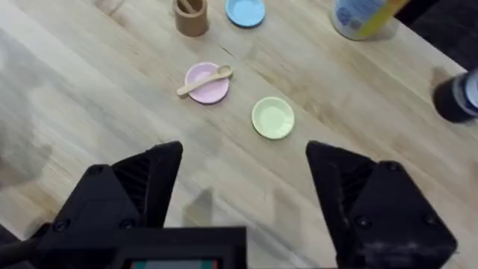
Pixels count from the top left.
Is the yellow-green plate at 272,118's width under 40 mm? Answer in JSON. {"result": false}
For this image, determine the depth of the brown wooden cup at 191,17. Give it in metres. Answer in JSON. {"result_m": 0.469}
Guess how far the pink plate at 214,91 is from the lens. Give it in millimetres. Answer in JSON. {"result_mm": 494}
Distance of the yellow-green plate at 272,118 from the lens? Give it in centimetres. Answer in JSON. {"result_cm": 50.1}
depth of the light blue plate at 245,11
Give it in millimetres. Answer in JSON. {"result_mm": 547}
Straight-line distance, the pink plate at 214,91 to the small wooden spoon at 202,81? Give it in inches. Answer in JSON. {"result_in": 1.1}
